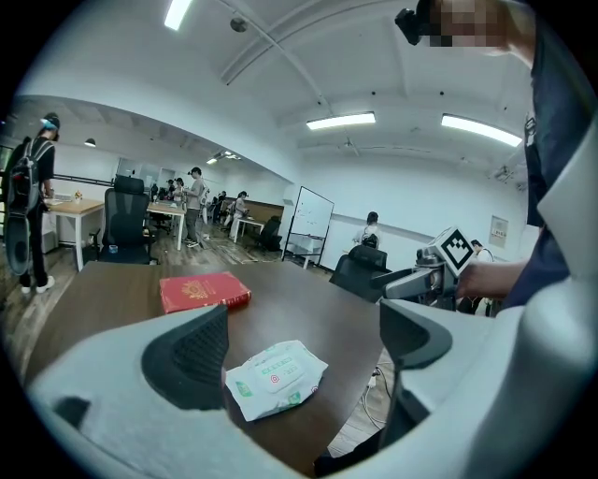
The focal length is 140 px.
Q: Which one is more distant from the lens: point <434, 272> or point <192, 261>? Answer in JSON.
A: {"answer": "point <192, 261>"}
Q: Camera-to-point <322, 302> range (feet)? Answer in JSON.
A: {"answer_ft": 2.1}
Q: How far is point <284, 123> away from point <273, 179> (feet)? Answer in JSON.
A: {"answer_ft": 6.6}
